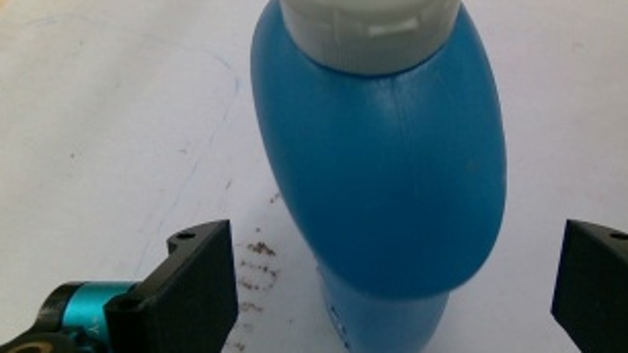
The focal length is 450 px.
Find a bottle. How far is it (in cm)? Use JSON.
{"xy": [380, 167], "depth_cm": 8.6}
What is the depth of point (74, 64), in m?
0.308
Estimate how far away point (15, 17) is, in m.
0.325
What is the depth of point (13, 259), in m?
0.256
